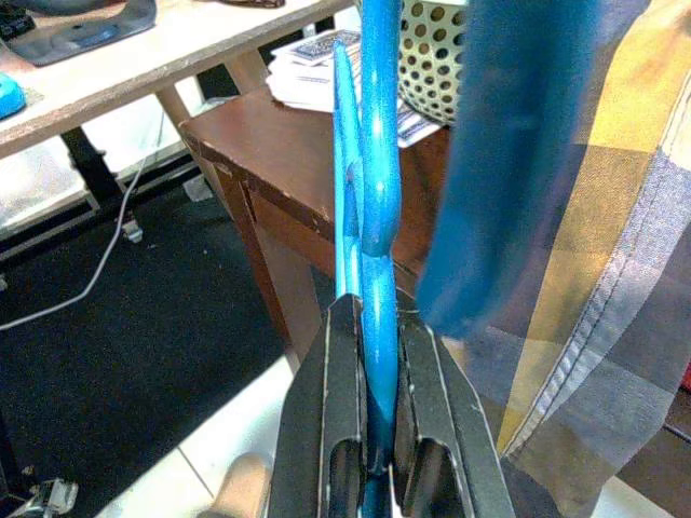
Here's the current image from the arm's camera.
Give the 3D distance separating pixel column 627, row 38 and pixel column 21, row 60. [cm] 57.2 centimeters
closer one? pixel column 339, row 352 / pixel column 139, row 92 pixel column 339, row 352
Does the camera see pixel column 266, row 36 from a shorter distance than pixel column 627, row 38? no
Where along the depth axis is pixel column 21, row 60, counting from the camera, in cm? 47.7 centimeters
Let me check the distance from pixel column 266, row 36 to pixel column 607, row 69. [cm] 40.1 centimeters
